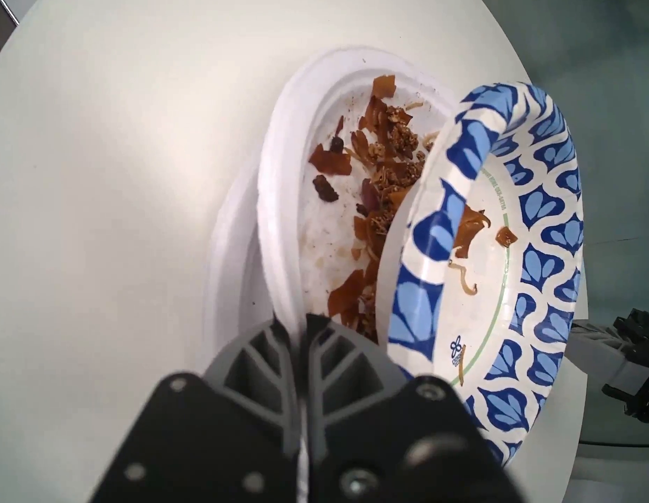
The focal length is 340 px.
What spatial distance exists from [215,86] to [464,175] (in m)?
0.123

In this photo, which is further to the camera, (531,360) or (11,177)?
(531,360)

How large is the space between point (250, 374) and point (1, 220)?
0.099 m

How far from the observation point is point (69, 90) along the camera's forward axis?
0.366 feet

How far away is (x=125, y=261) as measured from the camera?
12.3 cm

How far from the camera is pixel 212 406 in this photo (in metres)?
0.070

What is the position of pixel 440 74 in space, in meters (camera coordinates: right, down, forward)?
(0.117, -0.174, 0.320)

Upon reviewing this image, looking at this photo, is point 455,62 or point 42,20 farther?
point 455,62

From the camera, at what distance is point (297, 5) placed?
19.9 centimetres

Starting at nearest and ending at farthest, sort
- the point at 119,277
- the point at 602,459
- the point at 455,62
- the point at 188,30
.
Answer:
1. the point at 119,277
2. the point at 188,30
3. the point at 455,62
4. the point at 602,459

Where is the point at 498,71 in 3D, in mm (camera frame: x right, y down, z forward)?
(249, -252, 448)

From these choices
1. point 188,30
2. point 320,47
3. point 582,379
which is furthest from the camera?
point 582,379

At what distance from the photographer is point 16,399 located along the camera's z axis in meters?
0.093

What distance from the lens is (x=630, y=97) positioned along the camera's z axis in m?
0.592

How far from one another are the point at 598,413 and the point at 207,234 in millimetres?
1853

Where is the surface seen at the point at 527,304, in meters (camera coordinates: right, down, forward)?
(0.135, 0.036, 0.222)

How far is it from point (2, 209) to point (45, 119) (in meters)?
0.037

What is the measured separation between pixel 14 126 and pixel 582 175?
996mm

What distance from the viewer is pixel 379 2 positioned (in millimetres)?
264

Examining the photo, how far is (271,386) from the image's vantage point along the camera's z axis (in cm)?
8.2

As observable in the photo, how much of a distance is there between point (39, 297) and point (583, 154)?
970 mm

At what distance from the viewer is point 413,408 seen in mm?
70

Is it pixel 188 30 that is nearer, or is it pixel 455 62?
pixel 188 30
